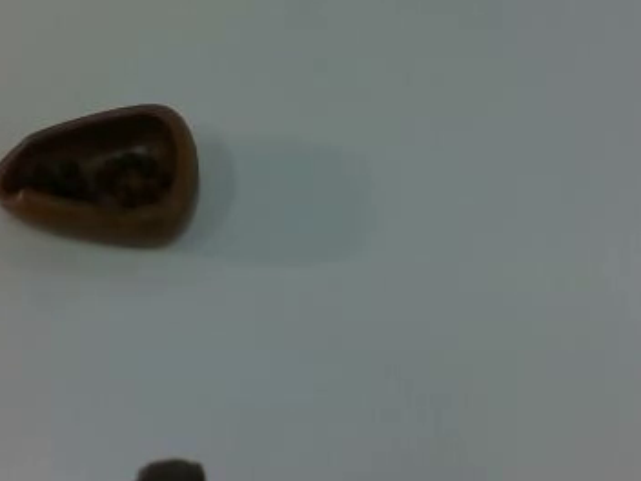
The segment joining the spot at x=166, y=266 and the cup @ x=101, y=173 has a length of 6.0 centimeters.
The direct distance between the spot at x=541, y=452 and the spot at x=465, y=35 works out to 24.6 centimeters.
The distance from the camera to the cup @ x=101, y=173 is 51.3 centimeters.
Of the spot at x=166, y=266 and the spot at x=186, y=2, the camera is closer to the spot at x=166, y=266.
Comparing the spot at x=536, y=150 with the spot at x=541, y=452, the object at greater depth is the spot at x=536, y=150.
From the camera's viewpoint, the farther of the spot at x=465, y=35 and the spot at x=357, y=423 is the spot at x=465, y=35.
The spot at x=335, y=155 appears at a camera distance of 53.3 centimeters.
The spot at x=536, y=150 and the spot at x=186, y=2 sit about 20.9 centimeters from each other.
